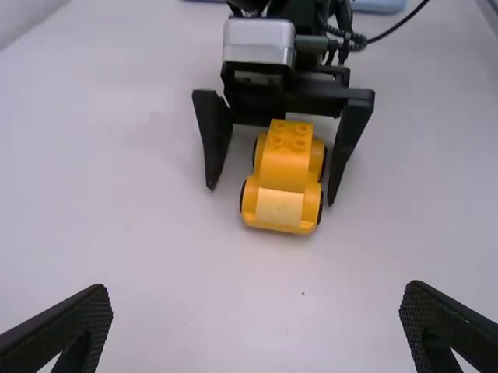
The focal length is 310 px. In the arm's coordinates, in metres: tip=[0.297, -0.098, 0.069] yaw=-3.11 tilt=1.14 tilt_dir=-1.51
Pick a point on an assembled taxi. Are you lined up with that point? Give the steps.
Assembled taxi: pixel (285, 175)
Going straight down, the gripper lands at: (271, 362)
Gap right in the picture: about 0.015 m
Gap up in the picture: about 0.105 m
Picture right, in the arm's axes = (cos(yaw), sin(yaw)) = (cos(-3.11), sin(-3.11)) = (-1.000, -0.032)
Picture up, in the arm's axes = (-sin(yaw), cos(yaw)) = (0.032, -1.000)
Move = gap right * picture right + gap up * picture up = 0.015 * (-1.000, -0.032) + 0.105 * (0.032, -1.000) = (-0.012, -0.105) m
New position = tip + move = (0.297, -0.098) + (-0.012, -0.105) = (0.285, -0.203) m
Distance to move = sqrt((-0.012)^2 + (-0.105)^2) = 0.106 m
Lined up (within 0.02 m)? 0.106 >= 0.02, so no
